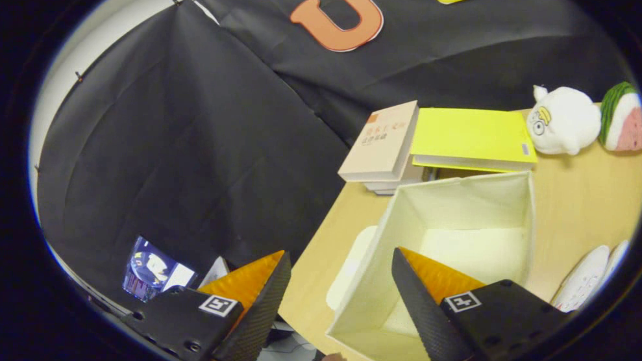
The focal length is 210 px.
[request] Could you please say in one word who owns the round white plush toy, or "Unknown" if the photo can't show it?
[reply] Unknown
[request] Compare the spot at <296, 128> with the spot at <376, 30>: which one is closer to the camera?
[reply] spot at <376, 30>
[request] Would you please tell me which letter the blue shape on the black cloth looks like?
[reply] The shape looks like a letter U, but it is orange rather than blue.
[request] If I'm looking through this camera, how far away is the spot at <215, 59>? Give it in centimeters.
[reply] 71.5
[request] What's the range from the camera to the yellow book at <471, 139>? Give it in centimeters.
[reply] 34.3
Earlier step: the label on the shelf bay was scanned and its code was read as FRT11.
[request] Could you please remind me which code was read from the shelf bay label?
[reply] The code read from the shelf bay label was FRT11.
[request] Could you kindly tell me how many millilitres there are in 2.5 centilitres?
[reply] There are 25 millilitres in 2.5 centilitres.
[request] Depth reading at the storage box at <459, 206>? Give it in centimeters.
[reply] 27.5
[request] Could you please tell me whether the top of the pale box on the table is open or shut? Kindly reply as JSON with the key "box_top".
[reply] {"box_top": "open"}
